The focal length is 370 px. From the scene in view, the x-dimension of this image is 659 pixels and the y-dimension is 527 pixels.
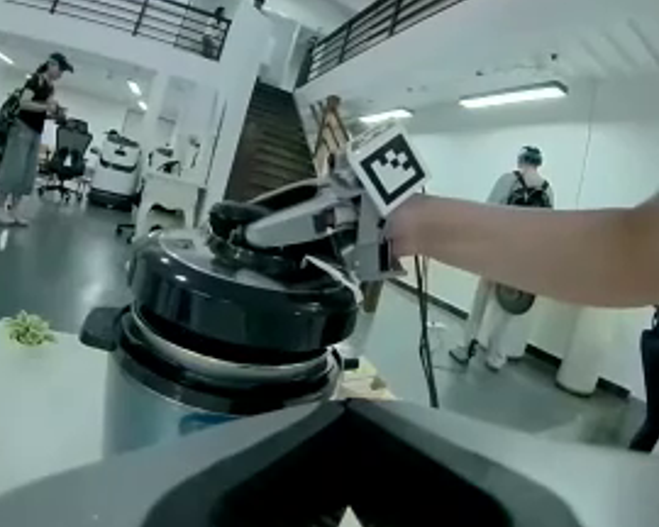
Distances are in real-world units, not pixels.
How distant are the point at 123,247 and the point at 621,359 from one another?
4.285 m

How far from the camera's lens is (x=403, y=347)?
104.70 inches

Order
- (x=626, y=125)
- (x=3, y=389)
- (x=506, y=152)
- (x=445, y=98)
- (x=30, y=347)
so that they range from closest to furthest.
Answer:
(x=3, y=389)
(x=30, y=347)
(x=626, y=125)
(x=506, y=152)
(x=445, y=98)

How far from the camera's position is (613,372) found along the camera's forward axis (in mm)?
2422

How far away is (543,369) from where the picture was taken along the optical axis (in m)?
2.738

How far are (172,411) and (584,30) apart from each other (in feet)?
10.454

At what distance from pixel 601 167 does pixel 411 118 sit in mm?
2906

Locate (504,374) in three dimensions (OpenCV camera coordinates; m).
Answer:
(1.268, 0.831, 2.526)

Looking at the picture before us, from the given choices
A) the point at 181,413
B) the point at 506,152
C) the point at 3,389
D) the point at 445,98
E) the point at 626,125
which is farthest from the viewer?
the point at 445,98

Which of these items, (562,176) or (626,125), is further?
(562,176)

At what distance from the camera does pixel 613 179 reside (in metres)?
2.574

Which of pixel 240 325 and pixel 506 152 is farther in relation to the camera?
pixel 506 152

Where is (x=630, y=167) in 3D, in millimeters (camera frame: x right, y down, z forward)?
(2470, -737, 2447)

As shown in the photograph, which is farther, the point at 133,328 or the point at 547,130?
the point at 547,130

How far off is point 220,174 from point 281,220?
7.993 ft

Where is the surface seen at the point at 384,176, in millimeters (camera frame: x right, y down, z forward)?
(52, -81, 336)

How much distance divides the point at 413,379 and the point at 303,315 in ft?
6.741

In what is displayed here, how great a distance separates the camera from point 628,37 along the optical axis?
6.420ft

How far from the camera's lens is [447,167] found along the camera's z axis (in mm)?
4276

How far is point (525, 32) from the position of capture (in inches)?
91.71

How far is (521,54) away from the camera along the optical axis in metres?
2.734

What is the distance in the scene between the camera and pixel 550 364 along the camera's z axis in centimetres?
284.8

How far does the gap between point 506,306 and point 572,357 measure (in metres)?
0.615
